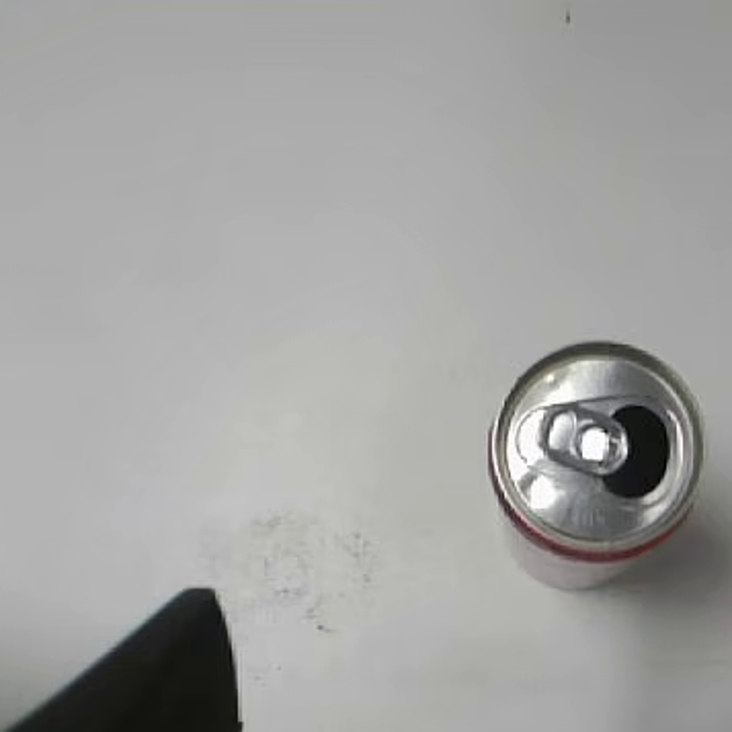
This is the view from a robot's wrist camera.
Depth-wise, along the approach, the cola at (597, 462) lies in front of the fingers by 0.13 m.
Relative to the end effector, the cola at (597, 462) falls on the right.
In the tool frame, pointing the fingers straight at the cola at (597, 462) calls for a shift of 0.03 m to the right and 0.03 m down.
